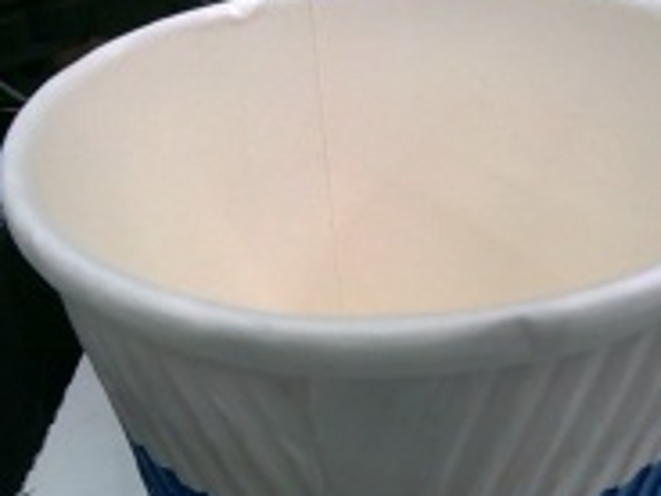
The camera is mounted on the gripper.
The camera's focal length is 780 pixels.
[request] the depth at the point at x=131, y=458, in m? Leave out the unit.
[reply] 0.303
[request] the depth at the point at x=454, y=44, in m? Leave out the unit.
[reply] 0.101
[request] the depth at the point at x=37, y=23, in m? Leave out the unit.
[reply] 0.253
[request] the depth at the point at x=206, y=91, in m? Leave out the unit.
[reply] 0.099
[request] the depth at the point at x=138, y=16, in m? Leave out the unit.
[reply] 0.268
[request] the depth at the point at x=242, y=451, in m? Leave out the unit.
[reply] 0.061
